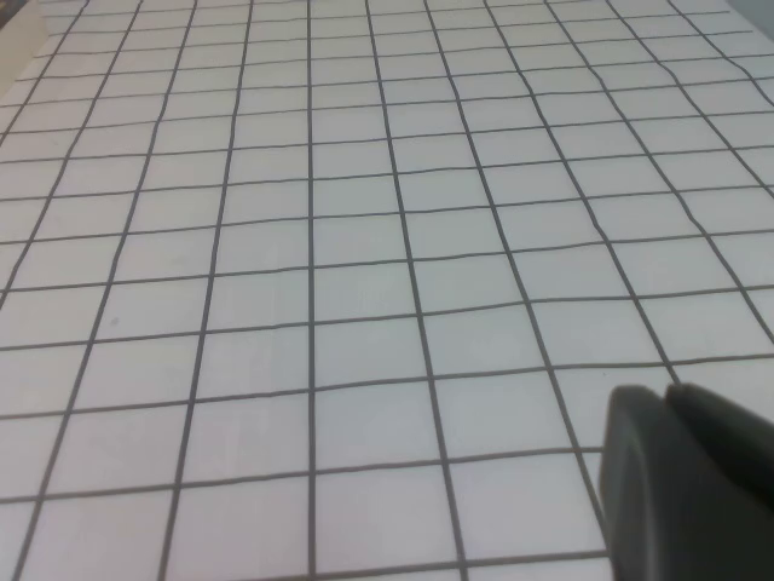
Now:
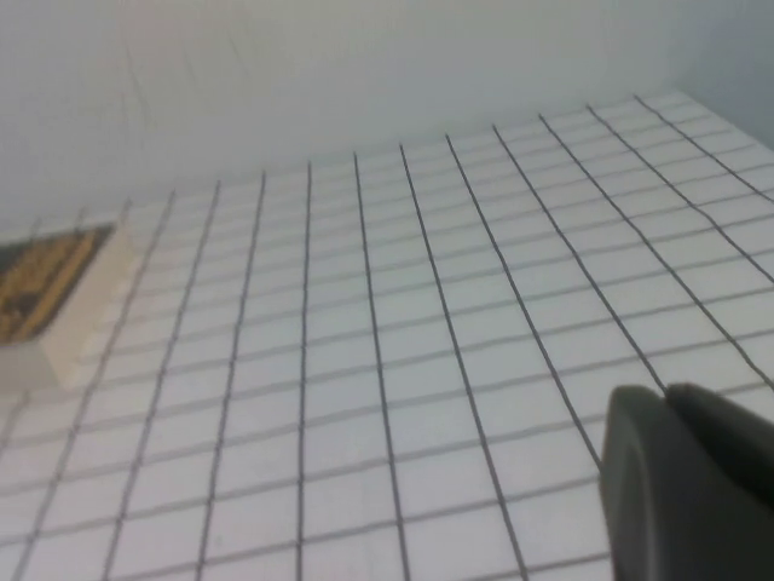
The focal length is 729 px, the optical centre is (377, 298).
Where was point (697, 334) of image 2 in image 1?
[636, 185]
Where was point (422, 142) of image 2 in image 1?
out of view
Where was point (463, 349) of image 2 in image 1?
[398, 173]
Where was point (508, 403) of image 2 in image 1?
[437, 229]
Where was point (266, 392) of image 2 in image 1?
[182, 190]
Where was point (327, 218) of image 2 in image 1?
[269, 26]
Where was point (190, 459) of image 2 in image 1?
[91, 245]
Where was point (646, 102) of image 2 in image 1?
out of view
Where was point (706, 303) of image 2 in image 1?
[651, 157]
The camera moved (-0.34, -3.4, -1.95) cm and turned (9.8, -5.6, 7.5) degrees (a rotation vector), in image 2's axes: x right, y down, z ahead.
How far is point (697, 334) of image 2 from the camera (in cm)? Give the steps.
Match in image 1: (636, 185)
Lens distortion: small
Without the rotation = (636, 185) rotated by (-9.8, 5.6, -7.5) degrees = (705, 270)
Shift in y = 270 - 334 = -64 px
Pixels from centre = 270 - 298 = -28 px
Depth = (focal length × move down - pixels from centre × move ahead) / shift = (729 × (-3.4) - (-28) × (-1.95)) / (-64) = (-2478.6 - 54.6) / (-64) = -2533.2 / (-64) = 39.6 cm
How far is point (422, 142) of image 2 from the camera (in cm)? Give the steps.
Match in image 1: out of view, so can't triangulate
Depth by eye ≈ 73.3 cm
